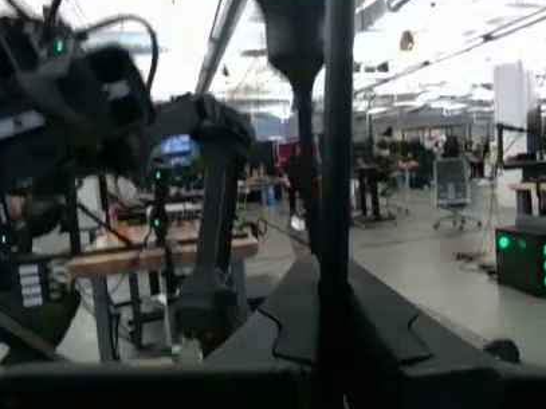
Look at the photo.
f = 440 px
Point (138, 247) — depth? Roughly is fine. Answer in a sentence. Relative to the camera, point (138, 247) sits at a depth of 189 centimetres.
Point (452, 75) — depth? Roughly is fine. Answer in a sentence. Relative to the camera, point (452, 75) sits at a depth of 520 centimetres.
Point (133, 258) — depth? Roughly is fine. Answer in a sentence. Relative to the camera, point (133, 258) sits at a depth of 176 centimetres.
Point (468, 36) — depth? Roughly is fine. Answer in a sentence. Relative to the camera, point (468, 36) sits at a depth of 481 centimetres.
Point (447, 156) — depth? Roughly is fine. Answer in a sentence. Relative to the camera, point (447, 156) sits at a depth of 558 centimetres.
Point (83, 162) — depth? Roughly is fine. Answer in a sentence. Relative to the camera, point (83, 162) sits at a depth of 37 centimetres.
